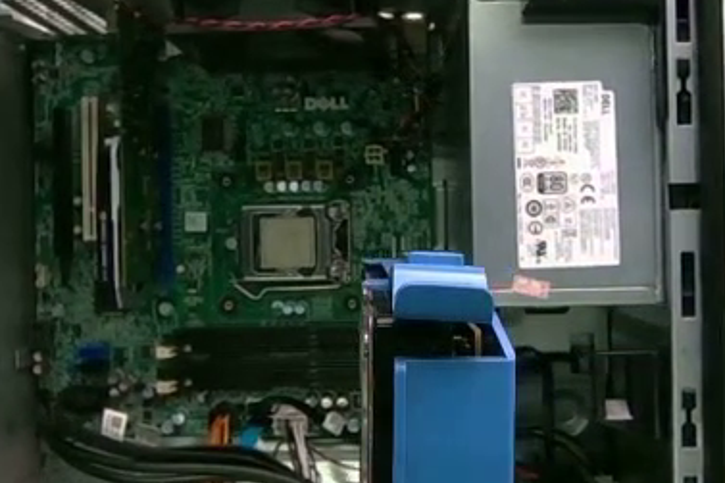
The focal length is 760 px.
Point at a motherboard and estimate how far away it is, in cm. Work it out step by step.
Location: (220, 189)
Endpoints: (37, 238), (431, 233)
Span in the image = sqrt((431 - 37)**2 + (238 - 233)**2) = 394 px
Actual span ~ 24.0 cm
Distance from the camera = focal length * actual span / span in the image = 760 * 24.0 / 394 = 46.3 cm
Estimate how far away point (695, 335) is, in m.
0.31
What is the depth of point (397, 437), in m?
0.12
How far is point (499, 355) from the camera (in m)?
0.13
